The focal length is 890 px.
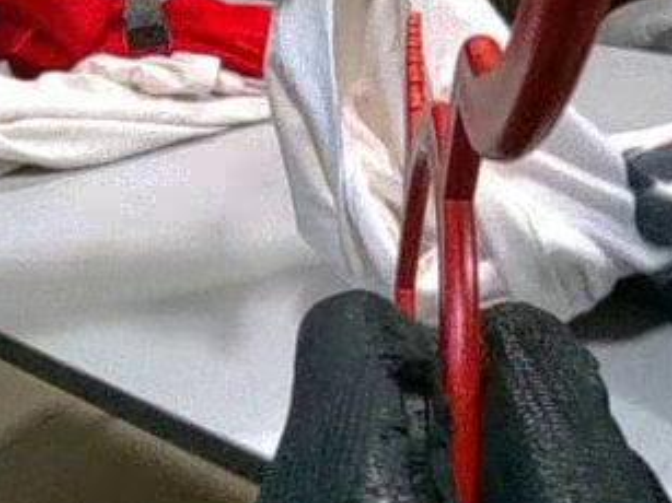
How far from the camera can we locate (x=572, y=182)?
1.078ft

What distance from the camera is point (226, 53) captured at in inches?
27.10

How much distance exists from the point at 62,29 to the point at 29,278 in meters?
0.27

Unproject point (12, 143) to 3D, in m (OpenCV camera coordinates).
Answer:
(-0.204, -0.068, 0.559)

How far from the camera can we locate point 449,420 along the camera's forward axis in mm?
73

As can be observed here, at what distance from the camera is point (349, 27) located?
280mm

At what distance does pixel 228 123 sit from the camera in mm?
644

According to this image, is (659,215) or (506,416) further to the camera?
(659,215)

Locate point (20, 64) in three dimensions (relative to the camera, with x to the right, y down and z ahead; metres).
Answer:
(-0.226, -0.133, 0.636)

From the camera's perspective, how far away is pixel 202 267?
1.464 ft

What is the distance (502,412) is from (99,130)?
0.55 metres

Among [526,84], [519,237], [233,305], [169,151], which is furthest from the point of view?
[169,151]

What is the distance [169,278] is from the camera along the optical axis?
1.433 ft

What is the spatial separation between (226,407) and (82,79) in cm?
36.2

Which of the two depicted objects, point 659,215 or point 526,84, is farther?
point 659,215

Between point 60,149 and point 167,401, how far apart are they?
28.6 centimetres

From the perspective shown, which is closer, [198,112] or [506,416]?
[506,416]

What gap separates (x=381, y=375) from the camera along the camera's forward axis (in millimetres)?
73

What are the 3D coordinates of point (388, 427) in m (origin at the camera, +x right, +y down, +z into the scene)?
(0.004, 0.013, 0.067)

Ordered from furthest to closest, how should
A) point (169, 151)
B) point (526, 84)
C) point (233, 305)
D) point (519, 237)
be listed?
point (169, 151)
point (233, 305)
point (519, 237)
point (526, 84)

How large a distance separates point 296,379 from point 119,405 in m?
0.29

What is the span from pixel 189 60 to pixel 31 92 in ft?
0.38

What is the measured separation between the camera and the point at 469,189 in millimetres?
95
